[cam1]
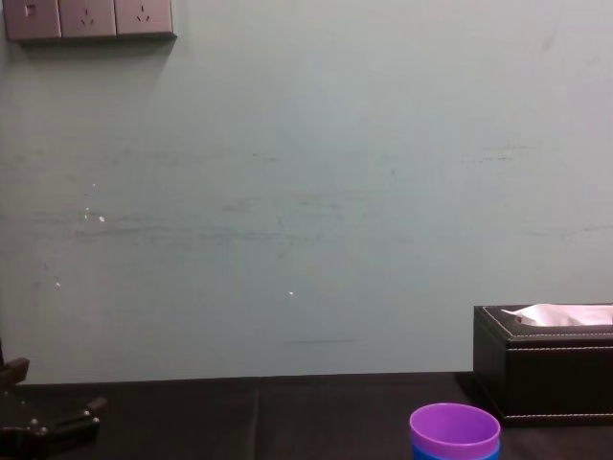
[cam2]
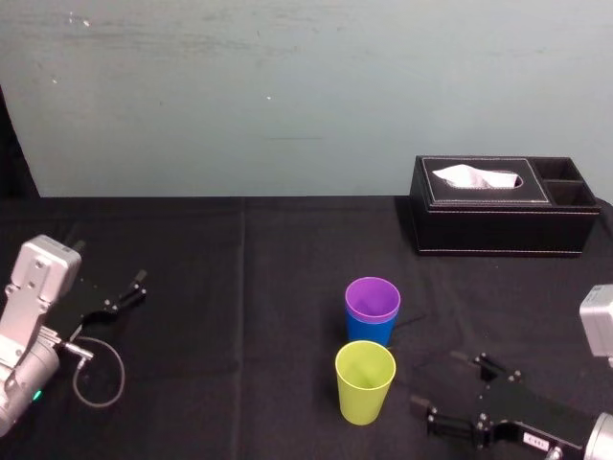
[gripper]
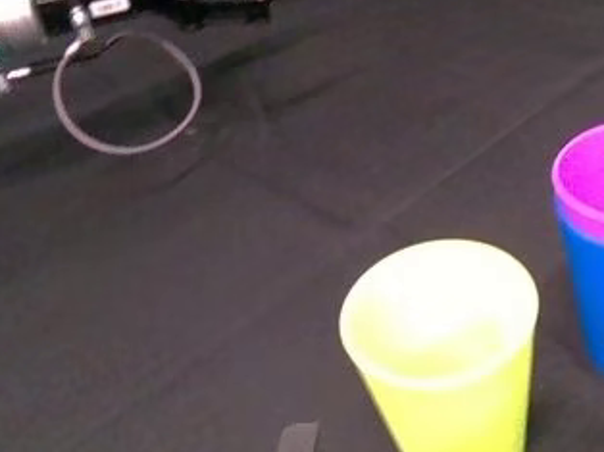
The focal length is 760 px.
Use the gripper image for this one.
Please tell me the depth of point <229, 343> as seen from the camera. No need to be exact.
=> 15 inches
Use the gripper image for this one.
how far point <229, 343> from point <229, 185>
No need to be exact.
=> 5 inches
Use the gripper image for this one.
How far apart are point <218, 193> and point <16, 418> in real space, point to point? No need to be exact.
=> 7 inches
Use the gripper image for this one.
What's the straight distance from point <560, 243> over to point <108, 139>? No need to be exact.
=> 13 inches
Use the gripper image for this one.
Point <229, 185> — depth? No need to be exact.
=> 19 inches
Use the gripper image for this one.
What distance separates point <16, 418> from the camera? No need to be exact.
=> 15 inches
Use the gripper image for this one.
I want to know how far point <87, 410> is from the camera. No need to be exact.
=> 14 inches
